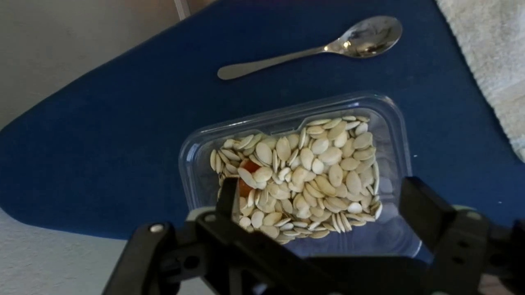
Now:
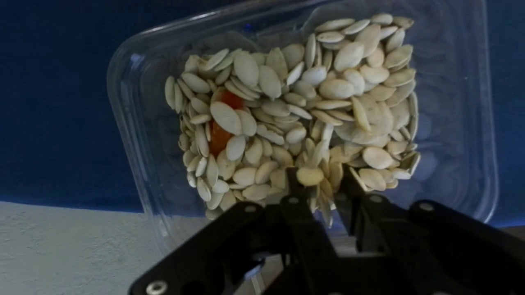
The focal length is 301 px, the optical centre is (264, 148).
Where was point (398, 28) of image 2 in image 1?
[361, 122]
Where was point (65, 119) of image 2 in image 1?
[136, 169]
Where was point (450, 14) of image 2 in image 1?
[386, 124]
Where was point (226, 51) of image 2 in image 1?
[252, 136]
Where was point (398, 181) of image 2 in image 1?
[366, 222]
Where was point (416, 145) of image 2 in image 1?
[378, 197]
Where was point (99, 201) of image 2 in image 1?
hidden
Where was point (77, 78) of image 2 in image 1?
[147, 142]
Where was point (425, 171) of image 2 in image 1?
[388, 216]
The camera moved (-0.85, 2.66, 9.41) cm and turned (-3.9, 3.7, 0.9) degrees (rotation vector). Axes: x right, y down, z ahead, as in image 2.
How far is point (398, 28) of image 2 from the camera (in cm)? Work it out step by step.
Match in image 1: (361, 122)
Lens distortion: small
Without the rotation = (361, 122) rotated by (3.9, -3.7, -0.9) degrees = (340, 101)
Disparity in y = 101 - 28 = 73 px
Pixels from centre = 101 - 148 = -47 px
Depth = (focal length * move down - pixels from centre * move ahead) / disparity = (301 * 2.66 - (-47) * 9.41) / 73 = (800.66 - (-442.27)) / 73 = 1242.93 / 73 = 17.0 cm
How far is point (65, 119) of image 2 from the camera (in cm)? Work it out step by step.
Match in image 1: (136, 169)
Lens distortion: small
Without the rotation = (136, 169) rotated by (3.9, -3.7, -0.9) degrees = (113, 151)
Disparity in x = 113 - 65 = 48 px
Pixels from centre = 113 - 264 = -151 px
Depth = (focal length * move right - pixels from centre * move ahead) / disparity = (301 * (-0.85) - (-151) * 9.41) / 48 = (-255.85 - (-1420.91)) / 48 = 1165.06 / 48 = 24.3 cm
